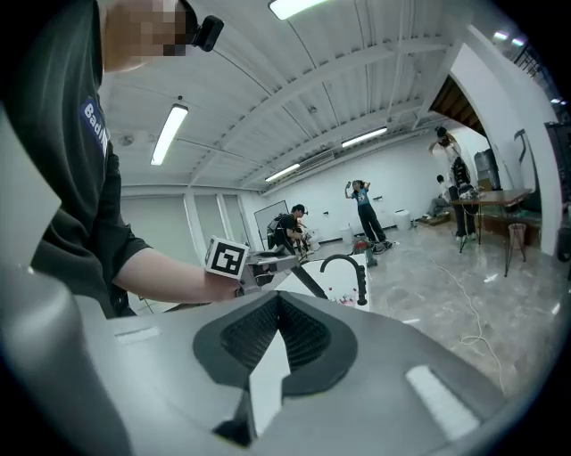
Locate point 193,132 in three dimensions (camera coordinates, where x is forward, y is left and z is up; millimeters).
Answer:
(1730, 1505, 1533)

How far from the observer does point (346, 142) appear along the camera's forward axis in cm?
285.6

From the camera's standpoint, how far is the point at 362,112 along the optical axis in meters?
2.218

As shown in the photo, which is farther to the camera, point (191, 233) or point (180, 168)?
point (191, 233)

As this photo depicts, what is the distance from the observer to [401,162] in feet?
10.490

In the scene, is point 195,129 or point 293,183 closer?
point 195,129

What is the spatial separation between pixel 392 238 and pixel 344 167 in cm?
269.3

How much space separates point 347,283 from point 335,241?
3.530 meters

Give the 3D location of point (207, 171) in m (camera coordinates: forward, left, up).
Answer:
(3.113, 1.986, 1.375)

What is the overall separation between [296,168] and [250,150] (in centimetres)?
189.6

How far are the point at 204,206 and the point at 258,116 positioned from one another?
9.567ft

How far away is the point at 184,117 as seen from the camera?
111.3cm

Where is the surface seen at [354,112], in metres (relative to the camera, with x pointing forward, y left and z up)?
(2.210, -1.545, 2.419)

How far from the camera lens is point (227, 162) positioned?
3051 mm

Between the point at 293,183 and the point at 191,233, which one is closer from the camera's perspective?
the point at 191,233

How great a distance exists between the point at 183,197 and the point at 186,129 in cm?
205.4

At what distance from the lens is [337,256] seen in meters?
0.657

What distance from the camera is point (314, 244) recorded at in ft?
14.418

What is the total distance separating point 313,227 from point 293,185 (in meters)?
1.822

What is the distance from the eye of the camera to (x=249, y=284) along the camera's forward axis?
247 millimetres

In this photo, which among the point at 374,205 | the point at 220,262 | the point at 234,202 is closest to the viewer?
the point at 220,262

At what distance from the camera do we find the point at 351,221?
4.283 m

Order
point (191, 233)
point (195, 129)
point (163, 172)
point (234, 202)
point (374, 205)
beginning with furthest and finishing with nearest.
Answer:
point (234, 202)
point (374, 205)
point (191, 233)
point (163, 172)
point (195, 129)
